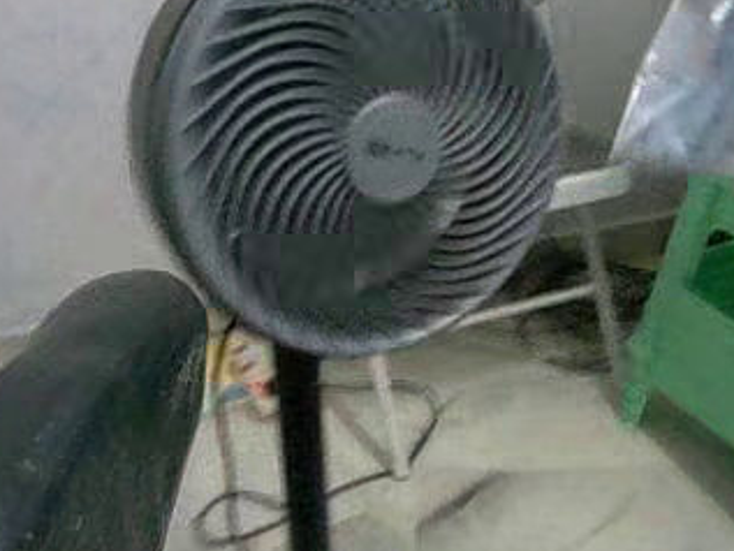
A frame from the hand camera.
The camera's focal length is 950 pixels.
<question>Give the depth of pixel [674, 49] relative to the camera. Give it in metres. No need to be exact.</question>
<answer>0.30 metres</answer>
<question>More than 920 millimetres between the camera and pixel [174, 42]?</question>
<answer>no</answer>
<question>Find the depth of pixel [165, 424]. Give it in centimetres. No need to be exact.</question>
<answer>9 centimetres</answer>
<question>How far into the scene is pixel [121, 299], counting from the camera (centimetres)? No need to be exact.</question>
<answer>9 centimetres</answer>
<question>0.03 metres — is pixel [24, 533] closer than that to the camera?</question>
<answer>no</answer>
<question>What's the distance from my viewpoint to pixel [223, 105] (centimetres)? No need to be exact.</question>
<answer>49 centimetres</answer>
